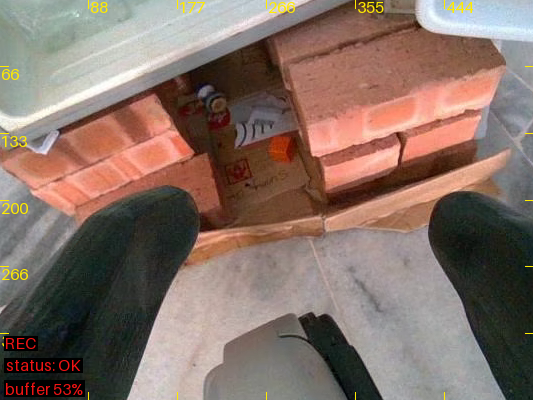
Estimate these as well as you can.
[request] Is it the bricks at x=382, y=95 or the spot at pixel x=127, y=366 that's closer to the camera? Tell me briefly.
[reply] The spot at pixel x=127, y=366 is nearer the lens.
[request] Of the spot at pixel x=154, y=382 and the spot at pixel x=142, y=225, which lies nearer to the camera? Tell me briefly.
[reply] It looks like the spot at pixel x=142, y=225 is nearer.
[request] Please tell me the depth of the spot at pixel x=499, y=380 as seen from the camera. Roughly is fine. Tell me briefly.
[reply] 78 millimetres or so.
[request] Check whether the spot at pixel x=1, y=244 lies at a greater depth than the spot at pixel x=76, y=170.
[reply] yes
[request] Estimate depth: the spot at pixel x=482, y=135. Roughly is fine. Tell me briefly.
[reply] The camera is 533 millimetres from the spot at pixel x=482, y=135.
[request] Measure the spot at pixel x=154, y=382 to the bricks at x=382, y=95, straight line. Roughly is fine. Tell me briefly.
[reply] I get 417 millimetres.
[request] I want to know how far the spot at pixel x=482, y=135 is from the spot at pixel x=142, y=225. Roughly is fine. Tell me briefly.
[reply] Estimated: 562 millimetres.
